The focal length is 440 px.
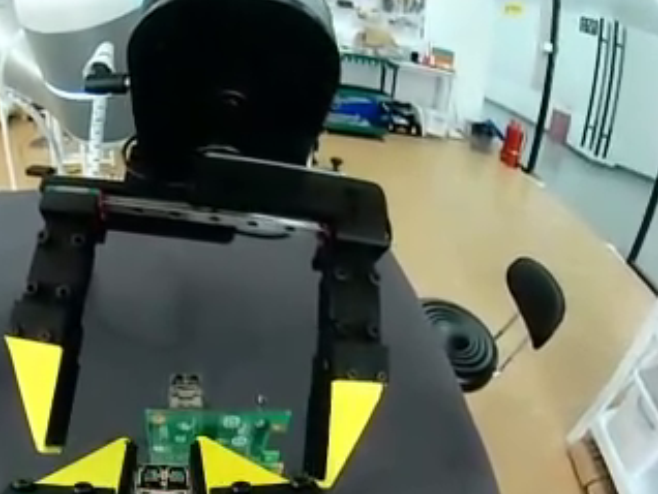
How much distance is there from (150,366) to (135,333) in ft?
0.165

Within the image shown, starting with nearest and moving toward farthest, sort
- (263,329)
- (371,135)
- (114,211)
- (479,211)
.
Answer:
1. (114,211)
2. (263,329)
3. (479,211)
4. (371,135)

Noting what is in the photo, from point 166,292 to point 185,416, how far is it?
313mm

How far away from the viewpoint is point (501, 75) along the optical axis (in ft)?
13.986

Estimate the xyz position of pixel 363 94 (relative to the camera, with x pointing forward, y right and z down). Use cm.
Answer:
(378.6, 37.5, -135.7)

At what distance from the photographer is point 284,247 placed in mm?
587

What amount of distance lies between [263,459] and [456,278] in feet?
6.508

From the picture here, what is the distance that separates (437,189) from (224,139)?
3.010 meters

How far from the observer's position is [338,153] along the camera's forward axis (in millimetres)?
3272

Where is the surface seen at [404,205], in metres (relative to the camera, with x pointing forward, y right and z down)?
(2.675, 0.475, -0.254)

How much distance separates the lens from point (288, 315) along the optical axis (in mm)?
468

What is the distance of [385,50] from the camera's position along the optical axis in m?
3.968

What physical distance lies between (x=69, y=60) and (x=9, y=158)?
2.376 meters

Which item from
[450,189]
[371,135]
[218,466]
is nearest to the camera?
[218,466]

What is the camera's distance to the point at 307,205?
162 mm

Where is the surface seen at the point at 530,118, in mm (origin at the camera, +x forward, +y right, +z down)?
(4030, 2164, -1292)

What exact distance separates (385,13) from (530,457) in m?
3.836

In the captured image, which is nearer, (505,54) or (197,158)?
(197,158)

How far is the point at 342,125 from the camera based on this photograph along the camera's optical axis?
366.2cm

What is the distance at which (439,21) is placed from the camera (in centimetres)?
395.5

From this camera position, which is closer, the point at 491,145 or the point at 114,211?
the point at 114,211

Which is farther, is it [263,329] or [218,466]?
[263,329]

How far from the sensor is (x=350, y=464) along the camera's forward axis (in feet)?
1.062
